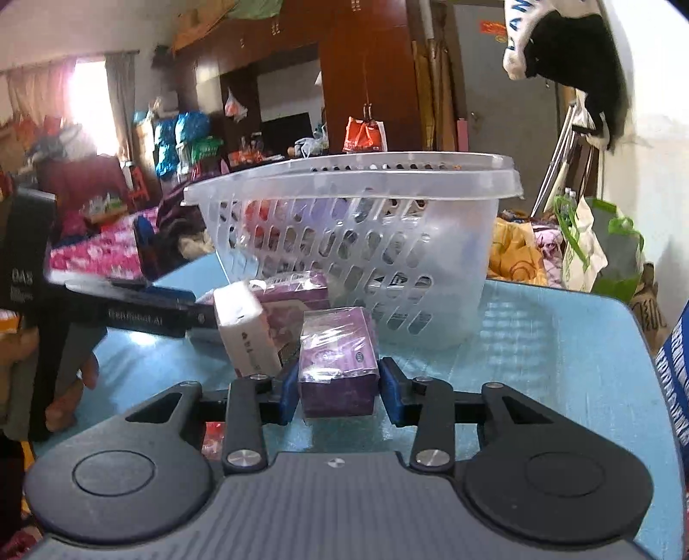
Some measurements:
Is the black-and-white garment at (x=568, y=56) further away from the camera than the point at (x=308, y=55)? No.
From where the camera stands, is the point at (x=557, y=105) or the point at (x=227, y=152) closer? point at (x=557, y=105)
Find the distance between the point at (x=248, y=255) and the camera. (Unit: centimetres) 27
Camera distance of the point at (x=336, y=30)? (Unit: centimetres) 193
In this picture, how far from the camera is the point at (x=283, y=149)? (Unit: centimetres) 285
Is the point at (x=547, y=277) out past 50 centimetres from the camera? Yes.
